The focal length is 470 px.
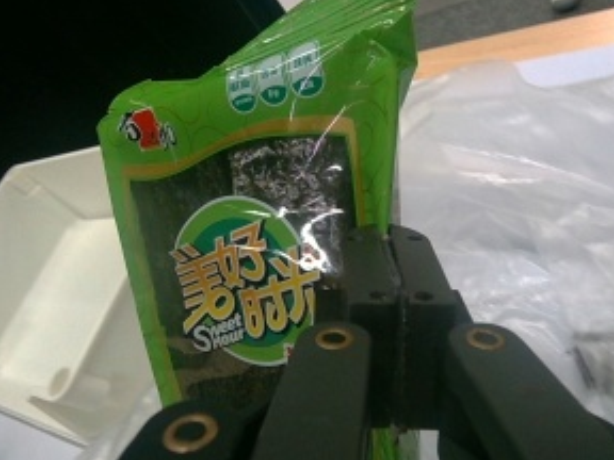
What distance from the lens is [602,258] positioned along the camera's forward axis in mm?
197

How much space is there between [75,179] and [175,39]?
1.14 m

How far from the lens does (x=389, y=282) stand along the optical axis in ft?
0.28

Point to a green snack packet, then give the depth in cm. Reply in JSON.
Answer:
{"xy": [259, 250], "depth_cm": 12.5}

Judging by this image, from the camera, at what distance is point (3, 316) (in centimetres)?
47.8

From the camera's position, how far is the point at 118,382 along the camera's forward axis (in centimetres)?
26.9

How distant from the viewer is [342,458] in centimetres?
5.0

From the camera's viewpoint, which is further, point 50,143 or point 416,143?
point 50,143

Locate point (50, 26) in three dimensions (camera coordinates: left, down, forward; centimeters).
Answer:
(67.0, -53.4, 127.3)

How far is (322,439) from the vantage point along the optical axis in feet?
0.17

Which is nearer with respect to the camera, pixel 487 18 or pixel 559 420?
pixel 559 420

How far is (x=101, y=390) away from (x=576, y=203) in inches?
10.29

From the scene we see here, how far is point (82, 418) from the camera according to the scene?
10.68 inches

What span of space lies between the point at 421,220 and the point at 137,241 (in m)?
0.17

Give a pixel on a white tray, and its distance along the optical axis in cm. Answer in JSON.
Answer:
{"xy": [20, 292], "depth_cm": 49.0}

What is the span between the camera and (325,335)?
2.85 inches

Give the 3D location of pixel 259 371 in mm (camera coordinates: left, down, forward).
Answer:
(13, 38, 125)

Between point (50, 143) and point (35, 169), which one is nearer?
point (35, 169)
